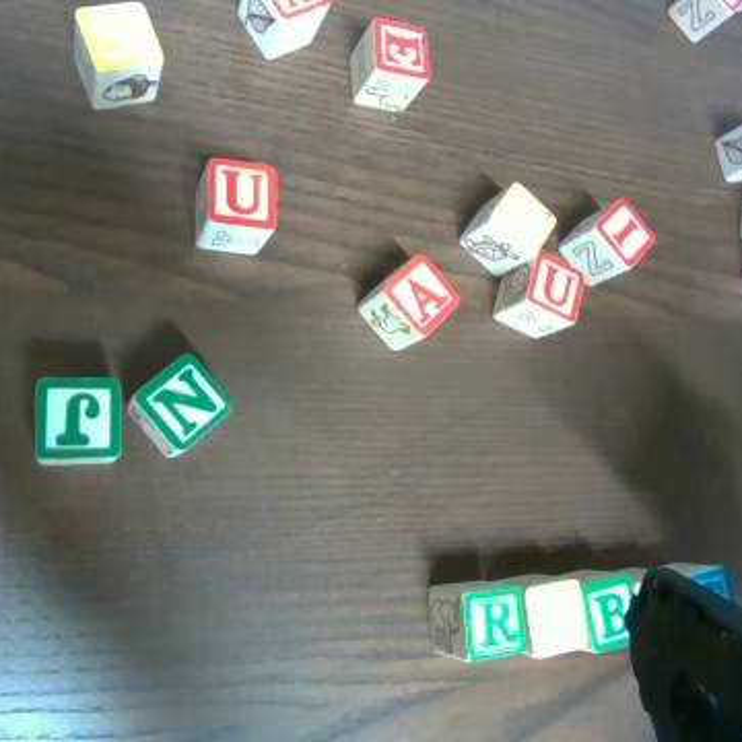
Q1. Would shifting the green block seen at x=77, y=431 to the right, in the camera's view, reduce its clearance from the red-lettered cube seen at x=238, y=205?
A1. Yes

Q2. Someone told to hand over the right one of the red-lettered cube seen at x=238, y=205 and the green block seen at x=77, y=431, as seen in this photo, gives the red-lettered cube seen at x=238, y=205. Was that wrong?
A2. No

